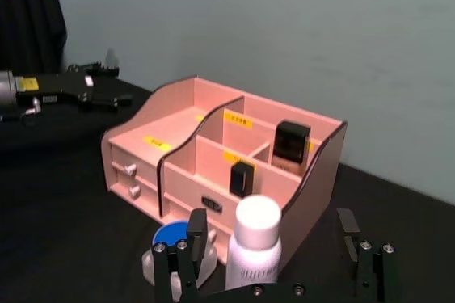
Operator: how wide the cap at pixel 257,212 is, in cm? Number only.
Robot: 3.2
